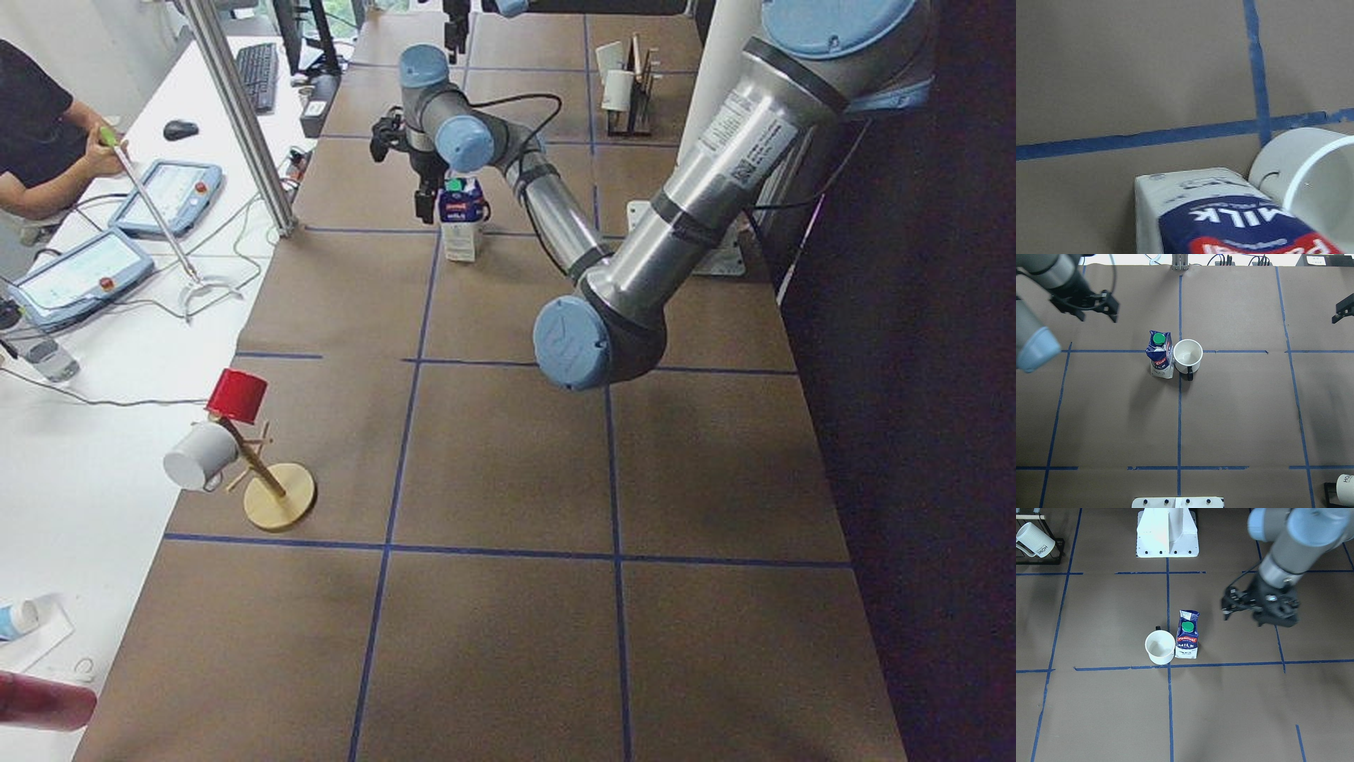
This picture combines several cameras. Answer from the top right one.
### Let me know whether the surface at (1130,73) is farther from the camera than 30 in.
No.

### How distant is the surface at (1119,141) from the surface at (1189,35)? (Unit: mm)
94 mm.

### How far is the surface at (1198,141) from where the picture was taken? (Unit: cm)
37.1 cm.

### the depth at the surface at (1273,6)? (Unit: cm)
38.0 cm.

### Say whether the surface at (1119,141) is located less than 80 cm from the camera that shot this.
Yes.

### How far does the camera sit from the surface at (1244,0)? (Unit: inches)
14.8 in.

